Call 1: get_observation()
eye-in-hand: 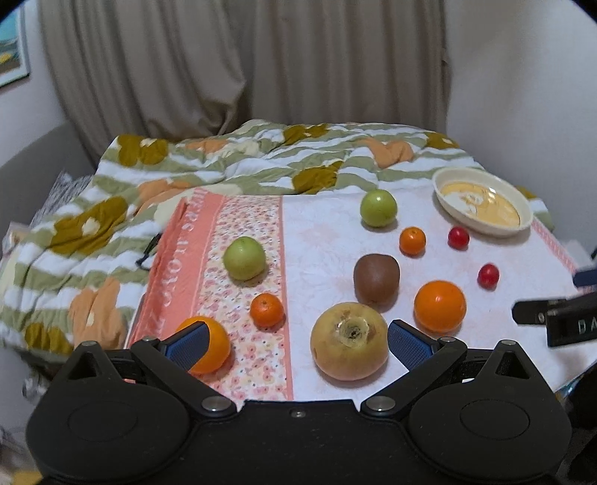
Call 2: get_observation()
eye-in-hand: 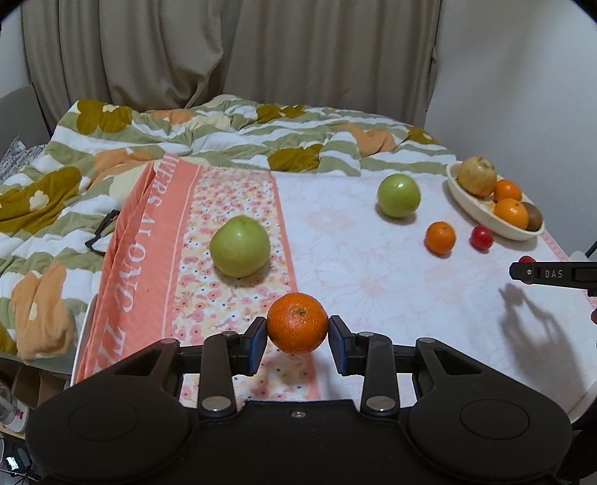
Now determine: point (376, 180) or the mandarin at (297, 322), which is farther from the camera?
point (376, 180)
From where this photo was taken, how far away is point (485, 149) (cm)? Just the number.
93.5
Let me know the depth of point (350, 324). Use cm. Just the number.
22.4
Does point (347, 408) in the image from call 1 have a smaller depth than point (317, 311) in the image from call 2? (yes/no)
Yes
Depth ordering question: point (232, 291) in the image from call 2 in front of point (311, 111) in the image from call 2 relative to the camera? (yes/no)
Yes
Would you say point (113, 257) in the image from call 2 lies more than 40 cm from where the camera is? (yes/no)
No
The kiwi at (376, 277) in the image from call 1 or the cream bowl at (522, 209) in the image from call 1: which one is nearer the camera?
kiwi
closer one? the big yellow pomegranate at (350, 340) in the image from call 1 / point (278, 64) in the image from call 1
big yellow pomegranate at (350, 340) in the image from call 1
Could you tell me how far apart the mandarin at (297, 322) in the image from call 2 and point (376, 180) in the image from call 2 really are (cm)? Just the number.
31.7
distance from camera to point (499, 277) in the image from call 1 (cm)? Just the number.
29.1
